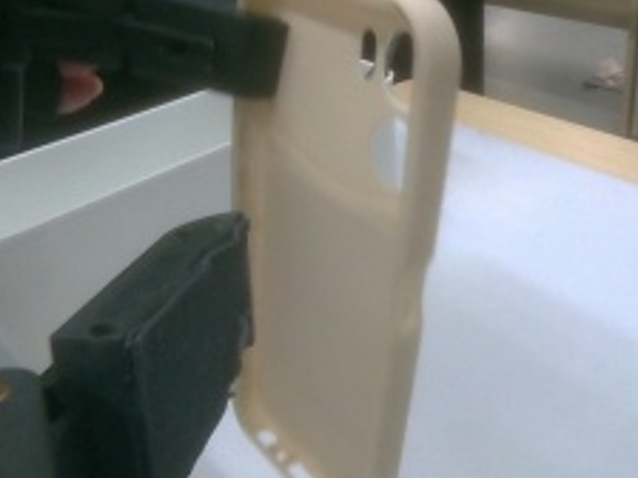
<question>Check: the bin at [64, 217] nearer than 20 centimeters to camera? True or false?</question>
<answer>False</answer>
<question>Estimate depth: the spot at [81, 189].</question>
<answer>41.6 centimeters</answer>
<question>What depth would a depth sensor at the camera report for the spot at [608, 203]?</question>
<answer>40.8 centimeters</answer>
